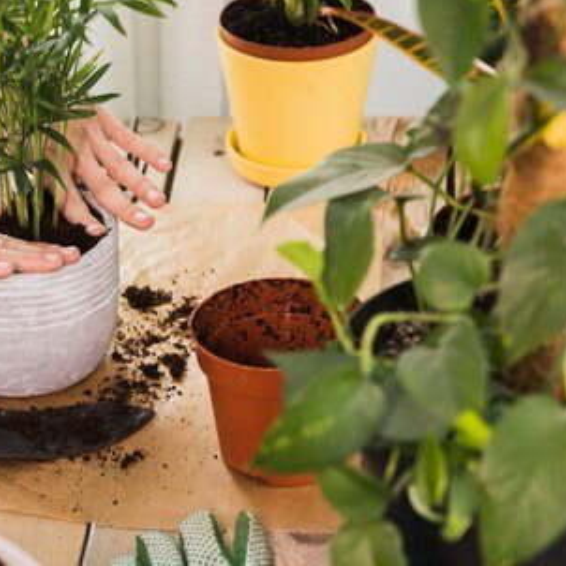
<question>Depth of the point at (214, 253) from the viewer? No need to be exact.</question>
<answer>7 ft</answer>
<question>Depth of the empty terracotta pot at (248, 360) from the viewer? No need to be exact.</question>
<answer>6 ft</answer>
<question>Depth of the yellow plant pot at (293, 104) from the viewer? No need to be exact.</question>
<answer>7 ft</answer>
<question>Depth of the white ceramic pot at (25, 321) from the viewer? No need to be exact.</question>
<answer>6 ft</answer>
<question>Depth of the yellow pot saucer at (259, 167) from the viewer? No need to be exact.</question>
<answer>7 ft</answer>
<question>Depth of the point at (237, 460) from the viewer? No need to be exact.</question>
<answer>6 ft</answer>
